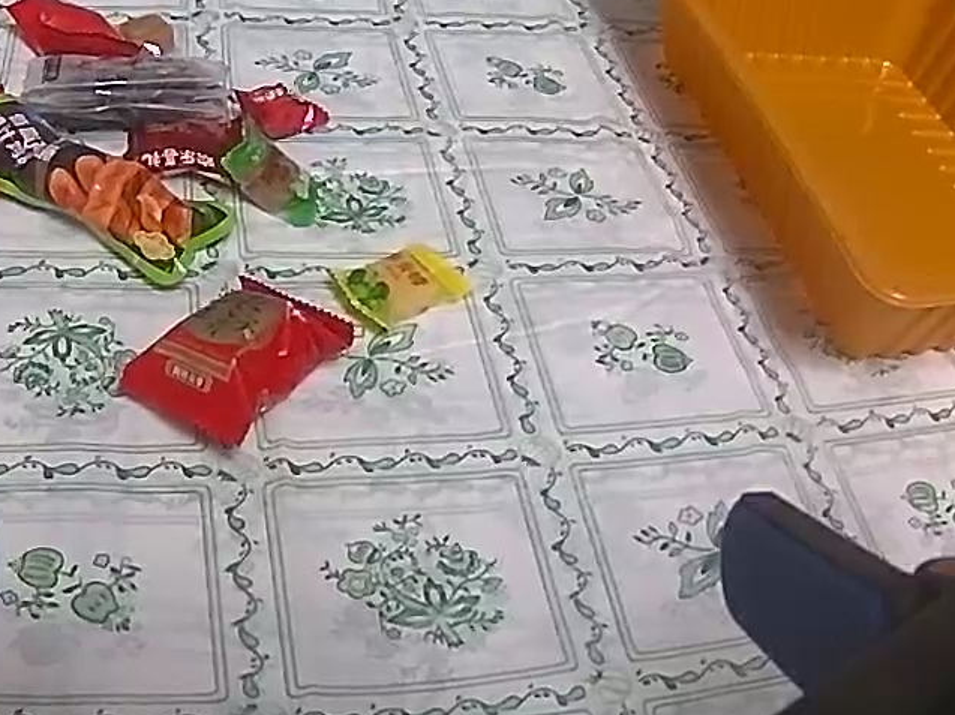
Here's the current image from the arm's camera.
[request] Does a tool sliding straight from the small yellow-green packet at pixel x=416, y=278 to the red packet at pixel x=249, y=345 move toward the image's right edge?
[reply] No.
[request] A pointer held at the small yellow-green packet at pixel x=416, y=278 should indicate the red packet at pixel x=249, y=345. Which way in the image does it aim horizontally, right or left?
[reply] Left.
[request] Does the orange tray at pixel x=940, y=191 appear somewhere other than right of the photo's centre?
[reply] No.
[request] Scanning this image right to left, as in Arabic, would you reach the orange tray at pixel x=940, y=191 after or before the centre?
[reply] Before.
